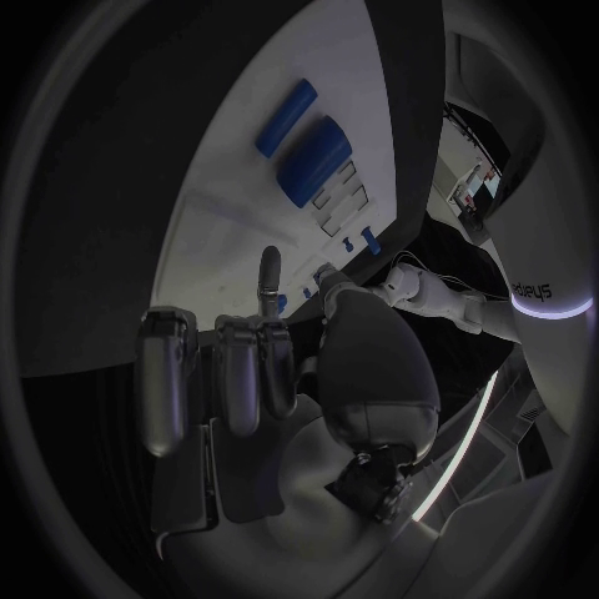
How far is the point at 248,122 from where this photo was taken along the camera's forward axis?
0.288 feet

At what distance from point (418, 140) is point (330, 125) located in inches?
7.66

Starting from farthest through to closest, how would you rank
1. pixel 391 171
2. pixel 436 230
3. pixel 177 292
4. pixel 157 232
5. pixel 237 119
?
1. pixel 436 230
2. pixel 391 171
3. pixel 177 292
4. pixel 157 232
5. pixel 237 119

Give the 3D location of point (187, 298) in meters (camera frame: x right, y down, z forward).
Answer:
(-0.124, 0.000, 0.171)

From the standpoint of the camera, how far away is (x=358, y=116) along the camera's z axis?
11.4 cm

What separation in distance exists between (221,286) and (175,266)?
0.07 meters

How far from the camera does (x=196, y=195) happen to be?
10.8 centimetres

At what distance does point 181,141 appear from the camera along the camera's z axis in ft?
0.25

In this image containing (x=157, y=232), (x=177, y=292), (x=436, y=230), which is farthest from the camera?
(x=436, y=230)

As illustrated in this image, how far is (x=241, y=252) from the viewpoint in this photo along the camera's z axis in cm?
17.0

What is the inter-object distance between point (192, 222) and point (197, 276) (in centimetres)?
5.8

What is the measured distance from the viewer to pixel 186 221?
0.11 metres

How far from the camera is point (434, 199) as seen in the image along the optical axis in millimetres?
1168

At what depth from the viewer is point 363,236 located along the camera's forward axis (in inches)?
11.66

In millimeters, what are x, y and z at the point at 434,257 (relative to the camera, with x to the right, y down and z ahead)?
(1114, -264, 1053)

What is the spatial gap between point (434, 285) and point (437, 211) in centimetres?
128.4

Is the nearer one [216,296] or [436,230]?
[216,296]

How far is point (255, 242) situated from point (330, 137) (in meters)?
0.11

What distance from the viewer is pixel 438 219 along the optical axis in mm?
1134

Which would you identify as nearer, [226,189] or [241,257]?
[226,189]

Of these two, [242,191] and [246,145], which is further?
[242,191]

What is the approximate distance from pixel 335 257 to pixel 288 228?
0.540ft

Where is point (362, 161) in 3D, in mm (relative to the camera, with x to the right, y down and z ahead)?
(79, -129, 163)
